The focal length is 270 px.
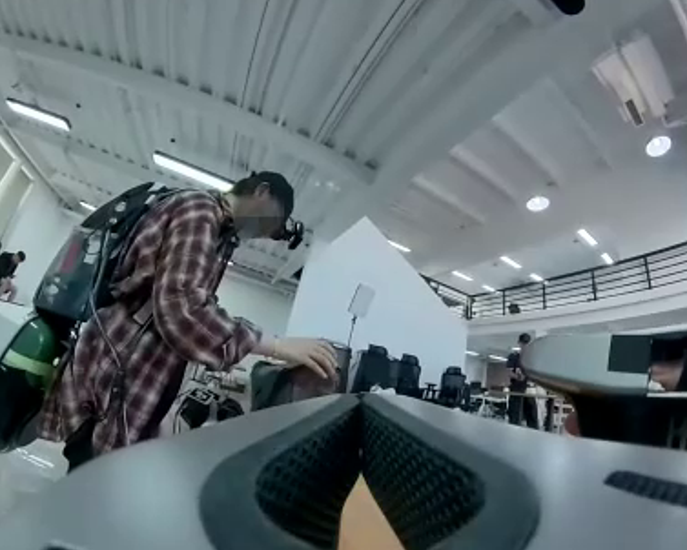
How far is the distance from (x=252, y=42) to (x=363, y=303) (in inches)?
117.95

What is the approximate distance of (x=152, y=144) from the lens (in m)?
2.907

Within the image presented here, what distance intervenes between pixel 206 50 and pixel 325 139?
1289mm

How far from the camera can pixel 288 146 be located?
93.30 inches

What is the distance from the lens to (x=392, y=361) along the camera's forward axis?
13.230ft

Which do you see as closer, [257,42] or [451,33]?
[451,33]

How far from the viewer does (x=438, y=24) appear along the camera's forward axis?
1.275 m

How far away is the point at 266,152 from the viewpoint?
274.6 cm

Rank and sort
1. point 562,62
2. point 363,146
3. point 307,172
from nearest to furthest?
point 562,62 < point 363,146 < point 307,172

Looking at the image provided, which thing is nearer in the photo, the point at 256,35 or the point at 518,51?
the point at 518,51

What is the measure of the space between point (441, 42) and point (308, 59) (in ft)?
3.119

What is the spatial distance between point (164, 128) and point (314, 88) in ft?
6.276

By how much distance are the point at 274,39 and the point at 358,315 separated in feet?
10.006

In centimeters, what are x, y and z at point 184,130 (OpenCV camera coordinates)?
(-176.0, -156.9, 259.0)

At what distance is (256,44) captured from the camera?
5.292ft

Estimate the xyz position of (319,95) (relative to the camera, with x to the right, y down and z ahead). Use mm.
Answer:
(-207, -1458, 1988)

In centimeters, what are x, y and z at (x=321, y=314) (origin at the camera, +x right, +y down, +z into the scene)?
(-31.6, 56.5, 394.0)

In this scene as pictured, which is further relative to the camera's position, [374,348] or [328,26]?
[374,348]

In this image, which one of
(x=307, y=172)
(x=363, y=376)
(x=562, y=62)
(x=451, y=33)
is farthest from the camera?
(x=363, y=376)

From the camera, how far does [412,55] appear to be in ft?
5.003

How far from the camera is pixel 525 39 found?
3.618 feet

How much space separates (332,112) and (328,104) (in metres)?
0.076

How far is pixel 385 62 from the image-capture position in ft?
5.333
